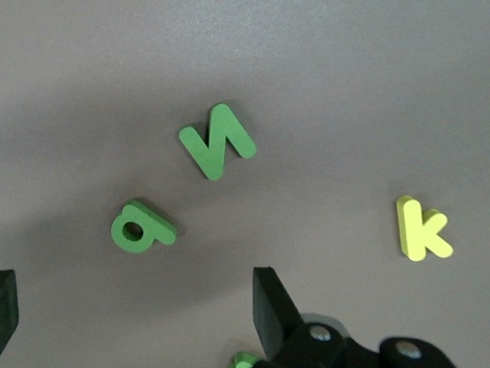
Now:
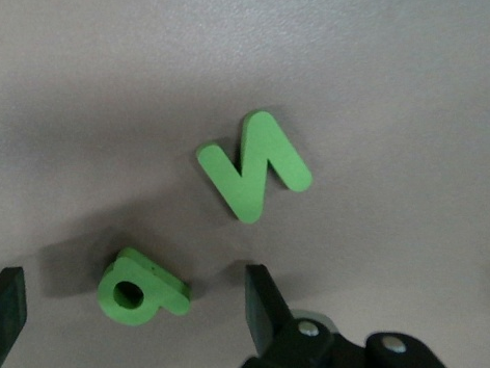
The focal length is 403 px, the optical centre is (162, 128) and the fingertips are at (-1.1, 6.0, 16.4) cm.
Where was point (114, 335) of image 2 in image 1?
[123, 261]
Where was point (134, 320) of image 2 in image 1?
[137, 249]
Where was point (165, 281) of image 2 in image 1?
[158, 221]
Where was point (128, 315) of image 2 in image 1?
[133, 245]
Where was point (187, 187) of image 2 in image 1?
[172, 157]
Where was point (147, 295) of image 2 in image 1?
[146, 231]
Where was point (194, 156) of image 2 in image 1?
[177, 135]
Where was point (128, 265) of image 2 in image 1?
[132, 210]
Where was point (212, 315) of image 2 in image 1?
[191, 246]
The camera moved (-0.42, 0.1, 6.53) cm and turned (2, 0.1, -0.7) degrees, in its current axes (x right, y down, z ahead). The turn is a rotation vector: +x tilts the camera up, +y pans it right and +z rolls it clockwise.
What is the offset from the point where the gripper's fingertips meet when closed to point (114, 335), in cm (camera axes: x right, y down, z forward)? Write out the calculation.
In image 1: (123, 261)
Lens distortion: small
Corrected for the turn = (123, 261) rotated by (-2, -0.1, 0.7) degrees = (120, 276)
Parallax in y = 276 - 335 = -59 px
Pixels from centre = 276 - 128 = 148 px
Depth = (focal length * move down - pixels from centre * move ahead) / parallax = (403 * 0.1 - 148 * 6.53) / (-59) = (40.3 - 966.44) / (-59) = -926.14 / (-59) = 15.7 cm
Right of the camera = (x - centre x) * depth / focal length = (114 - 162) * 15.7 / 403 = -1.9 cm
Down from the camera = (y - centre y) * depth / focal length = (335 - 128) * 15.7 / 403 = 8.1 cm
From the fingertips = (right, down, depth) - fingertips = (-1.9, 8.1, 15.7) - (-1.1, 6.0, 16.4) = (-0.8, 2.1, -0.7) cm
Between the fingers? no
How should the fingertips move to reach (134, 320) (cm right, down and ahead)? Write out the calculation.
In image 1: (137, 249)
Lens distortion: small
Corrected for the turn = (137, 249) rotated by (-2, -0.1, 0.7) degrees = (134, 264)
Parallax in y = 264 - 320 = -56 px
Pixels from centre = 264 - 128 = 136 px
Depth = (focal length * move down - pixels from centre * move ahead) / parallax = (403 * 0.1 - 136 * 6.53) / (-56) = (40.3 - 888.08) / (-56) = -847.78 / (-56) = 15.1 cm
Right of the camera = (x - centre x) * depth / focal length = (134 - 162) * 15.1 / 403 = -1.0 cm
Down from the camera = (y - centre y) * depth / focal length = (320 - 128) * 15.1 / 403 = 7.2 cm
From the fingertips = (right, down, depth) - fingertips = (-1.0, 7.2, 15.1) - (-1.1, 6.0, 16.4) = (0.1, 1.2, -1.3) cm
Between the fingers? maybe
